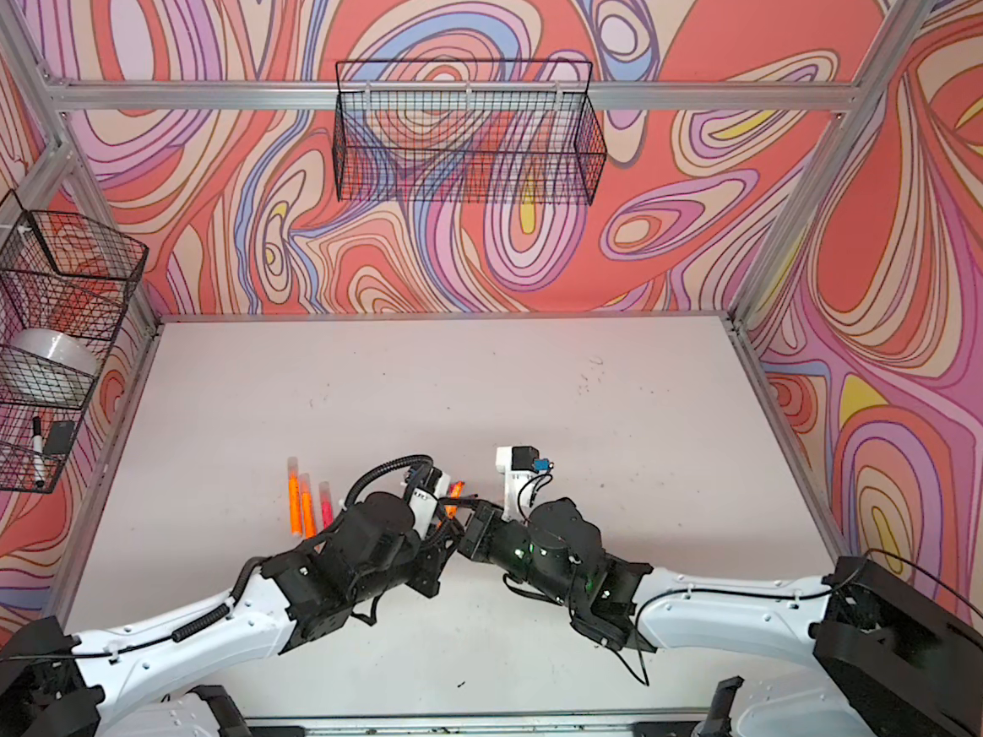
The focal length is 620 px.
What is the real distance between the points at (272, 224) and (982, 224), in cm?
101.9
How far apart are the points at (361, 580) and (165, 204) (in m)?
0.788
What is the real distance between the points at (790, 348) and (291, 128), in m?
0.964
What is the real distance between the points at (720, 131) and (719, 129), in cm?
0.4
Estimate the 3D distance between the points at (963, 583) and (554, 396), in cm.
59.7
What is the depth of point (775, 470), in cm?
103.0
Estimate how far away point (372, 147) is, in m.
1.025
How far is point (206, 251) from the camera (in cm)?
115.4
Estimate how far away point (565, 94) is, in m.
0.909
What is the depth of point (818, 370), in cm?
104.5
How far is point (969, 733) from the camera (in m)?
0.424
